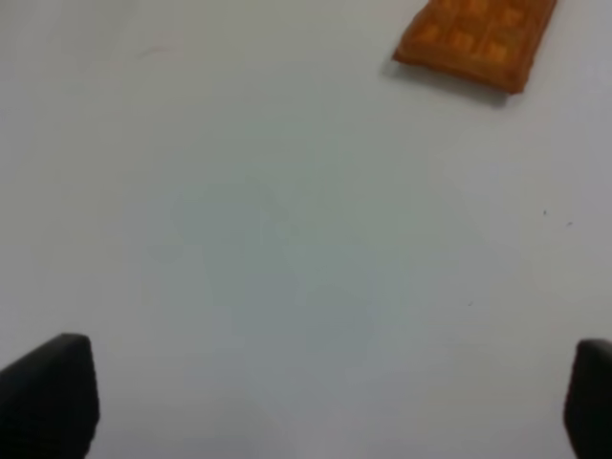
Query: the point at <517, 209> vs the point at <252, 105>, which is further away
Result: point at <252, 105>
Query: How far from the camera would you say the point at <23, 313> is? [m] Just the number.
Result: 0.435
Query: What's the depth to the point at <10, 235>? [m] Just the number.
Result: 0.444
Query: If you stretched a string from the point at <517, 209> straight to the point at <23, 313>, how long would it be? [m] Just the number.
Result: 0.354
Query: what depth is the point at <286, 80> at
[m] Just the number.
Result: 0.382
